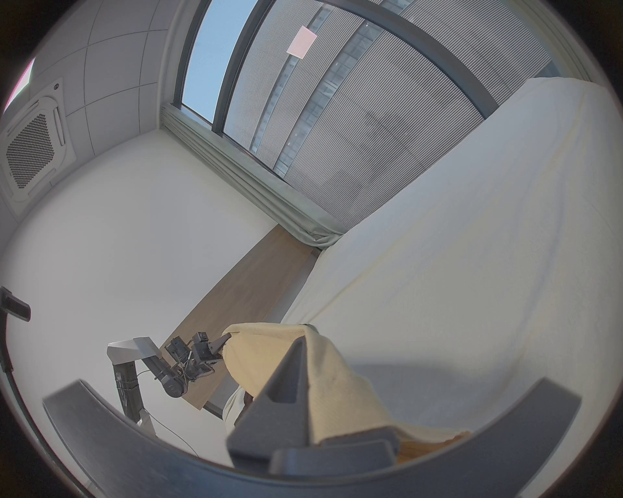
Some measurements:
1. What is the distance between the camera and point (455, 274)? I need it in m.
0.27 m
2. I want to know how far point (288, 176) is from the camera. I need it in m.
1.34 m
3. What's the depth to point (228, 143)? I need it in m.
1.21 m
